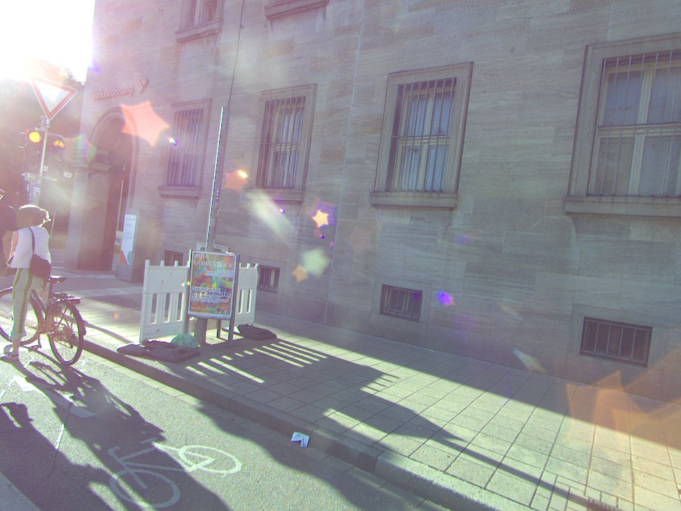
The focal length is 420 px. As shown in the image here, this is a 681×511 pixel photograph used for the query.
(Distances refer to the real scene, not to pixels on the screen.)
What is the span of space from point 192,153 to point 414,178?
646cm

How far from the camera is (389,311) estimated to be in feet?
25.8

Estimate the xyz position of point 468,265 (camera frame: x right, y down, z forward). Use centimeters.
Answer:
(213, 15, 685)

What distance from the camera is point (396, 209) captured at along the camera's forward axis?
7.68 metres

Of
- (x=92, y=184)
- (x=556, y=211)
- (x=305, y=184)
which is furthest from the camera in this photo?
(x=92, y=184)

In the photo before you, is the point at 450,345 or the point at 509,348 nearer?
the point at 509,348

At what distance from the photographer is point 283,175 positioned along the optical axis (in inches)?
371

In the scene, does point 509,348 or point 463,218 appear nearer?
point 509,348

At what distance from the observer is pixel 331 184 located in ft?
28.1

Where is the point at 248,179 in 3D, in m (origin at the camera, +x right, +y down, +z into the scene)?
(-2.13, -1.68, 9.95)

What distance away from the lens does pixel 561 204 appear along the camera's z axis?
6131 millimetres

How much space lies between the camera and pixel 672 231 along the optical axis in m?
5.35

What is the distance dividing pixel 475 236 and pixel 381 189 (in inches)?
78.3

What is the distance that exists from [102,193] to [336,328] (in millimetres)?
10611

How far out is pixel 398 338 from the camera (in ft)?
24.4

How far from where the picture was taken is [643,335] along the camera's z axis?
18.2 feet

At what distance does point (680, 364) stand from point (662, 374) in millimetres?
248

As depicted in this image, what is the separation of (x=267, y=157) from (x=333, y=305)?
153 inches

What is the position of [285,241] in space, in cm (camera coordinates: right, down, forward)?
(-116, -30, 916)

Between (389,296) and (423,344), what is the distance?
1.21 meters

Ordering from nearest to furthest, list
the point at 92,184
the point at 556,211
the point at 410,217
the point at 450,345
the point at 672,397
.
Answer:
the point at 672,397, the point at 556,211, the point at 450,345, the point at 410,217, the point at 92,184

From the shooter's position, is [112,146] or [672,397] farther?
[112,146]

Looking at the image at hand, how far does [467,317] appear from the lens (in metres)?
6.79
